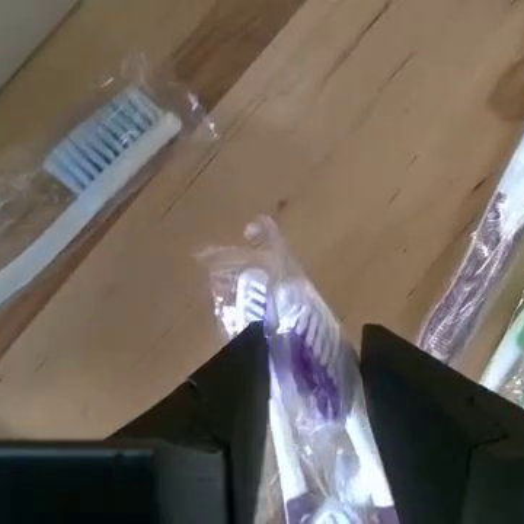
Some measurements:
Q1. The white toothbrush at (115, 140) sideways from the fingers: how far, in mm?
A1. The lateral shift required before the jaws line up with the white toothbrush at (115, 140) is 46 millimeters left.

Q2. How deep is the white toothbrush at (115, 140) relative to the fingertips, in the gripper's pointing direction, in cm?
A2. Moving straight along its axis, the tool tip reaches the level of the white toothbrush at (115, 140) after 1.7 centimeters.

